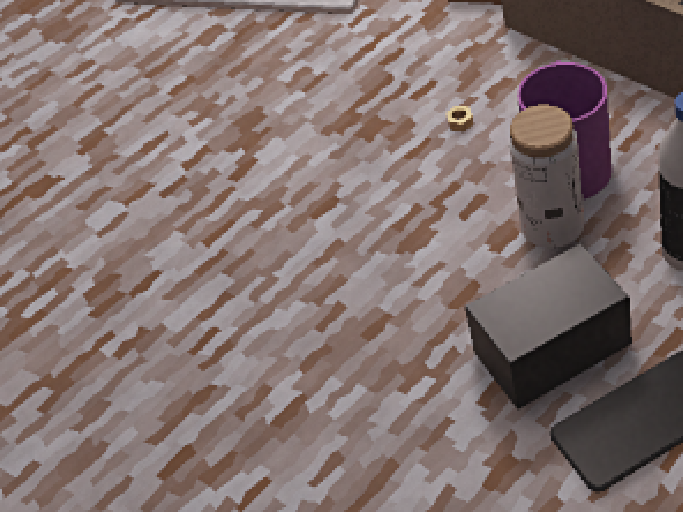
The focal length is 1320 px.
farther object (the box at [550, 326] | point [635, 19])	point [635, 19]
point [545, 74] distance to camera	129 cm
point [575, 194] z-depth	122 cm
point [679, 12] camera range	128 cm
point [596, 413] depth (from camera)	113 cm
distant one of point [621, 42], point [658, 430]	point [621, 42]
